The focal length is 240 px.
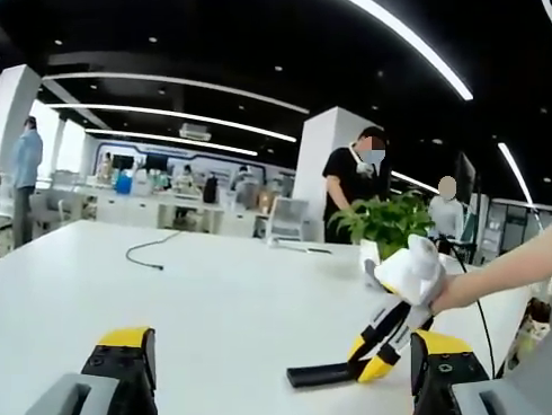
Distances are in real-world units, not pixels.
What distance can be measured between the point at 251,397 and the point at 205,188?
3.429 meters

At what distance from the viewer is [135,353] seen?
71 millimetres

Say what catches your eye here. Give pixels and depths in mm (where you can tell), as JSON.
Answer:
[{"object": "black cable", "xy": [144, 245]}, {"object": "potted plant", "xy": [383, 222], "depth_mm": 744}, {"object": "table", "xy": [196, 308], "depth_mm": 402}, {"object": "remote", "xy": [313, 374], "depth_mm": 245}]

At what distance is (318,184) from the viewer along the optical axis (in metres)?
3.438

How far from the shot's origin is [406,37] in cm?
116.3

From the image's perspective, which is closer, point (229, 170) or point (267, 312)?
point (267, 312)

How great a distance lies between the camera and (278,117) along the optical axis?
4370mm

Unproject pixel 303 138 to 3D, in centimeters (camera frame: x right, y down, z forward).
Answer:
(47.9, -122.3, 407.1)

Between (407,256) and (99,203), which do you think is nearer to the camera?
(407,256)

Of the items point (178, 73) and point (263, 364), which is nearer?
point (263, 364)

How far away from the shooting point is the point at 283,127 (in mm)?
4909

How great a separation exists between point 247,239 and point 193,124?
4472 mm

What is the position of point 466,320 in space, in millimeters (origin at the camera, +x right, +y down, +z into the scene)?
(484, 286, 410)

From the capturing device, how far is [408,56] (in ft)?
5.754

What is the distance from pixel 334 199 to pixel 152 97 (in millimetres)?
3903

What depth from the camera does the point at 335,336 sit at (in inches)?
14.51

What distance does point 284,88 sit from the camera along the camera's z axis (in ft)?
10.123

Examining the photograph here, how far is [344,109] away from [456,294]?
3.532 m
